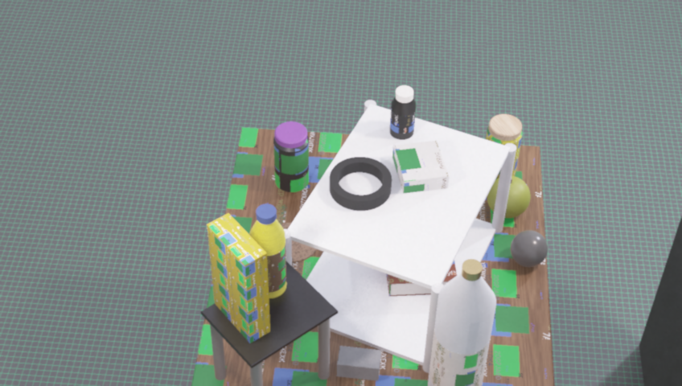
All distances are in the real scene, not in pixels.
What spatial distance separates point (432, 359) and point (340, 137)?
0.633 metres

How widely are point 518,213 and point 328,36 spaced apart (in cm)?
156.0

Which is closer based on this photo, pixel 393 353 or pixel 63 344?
pixel 393 353

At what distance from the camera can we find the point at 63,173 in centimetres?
318.6

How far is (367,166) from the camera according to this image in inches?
78.25

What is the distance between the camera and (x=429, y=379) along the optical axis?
1929mm

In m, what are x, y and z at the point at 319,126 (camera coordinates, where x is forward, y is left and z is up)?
(3.331, 0.060, 0.188)

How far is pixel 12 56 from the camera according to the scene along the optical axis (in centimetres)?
352.3

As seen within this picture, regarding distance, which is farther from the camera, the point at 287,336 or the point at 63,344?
the point at 63,344

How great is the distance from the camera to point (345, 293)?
2.076m

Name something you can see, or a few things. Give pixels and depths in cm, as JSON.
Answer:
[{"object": "bottle", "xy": [403, 113], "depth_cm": 201.5}]

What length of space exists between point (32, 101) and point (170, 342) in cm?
97.9

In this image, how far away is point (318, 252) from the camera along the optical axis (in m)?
2.154

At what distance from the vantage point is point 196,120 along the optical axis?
3.342 m

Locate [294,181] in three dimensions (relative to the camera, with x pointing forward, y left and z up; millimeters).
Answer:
(2231, 88, 22)

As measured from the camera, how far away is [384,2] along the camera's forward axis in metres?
3.737

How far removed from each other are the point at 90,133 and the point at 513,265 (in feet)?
5.144

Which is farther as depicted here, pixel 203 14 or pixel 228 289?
pixel 203 14
